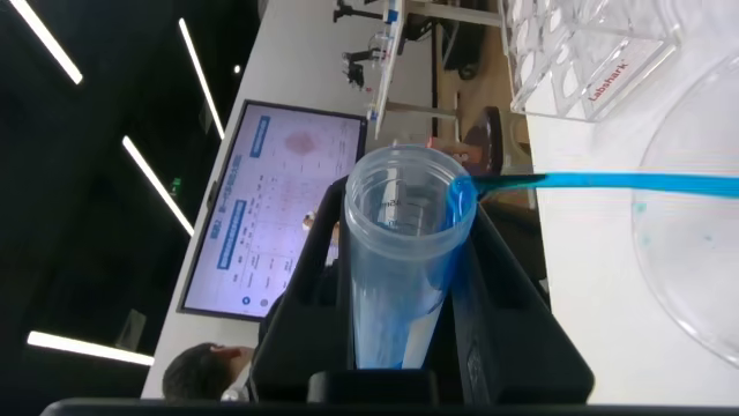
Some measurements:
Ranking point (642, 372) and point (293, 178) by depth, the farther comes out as point (293, 178).
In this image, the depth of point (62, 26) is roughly 3.3 metres.
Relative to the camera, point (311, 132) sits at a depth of 3.3 metres.
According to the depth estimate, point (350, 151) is 3.3 metres from the camera.
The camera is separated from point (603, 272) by 0.3 metres.
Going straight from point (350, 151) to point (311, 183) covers 0.5 metres.
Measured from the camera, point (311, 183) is 3.1 metres away.
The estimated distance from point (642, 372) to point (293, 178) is 3.0 metres.
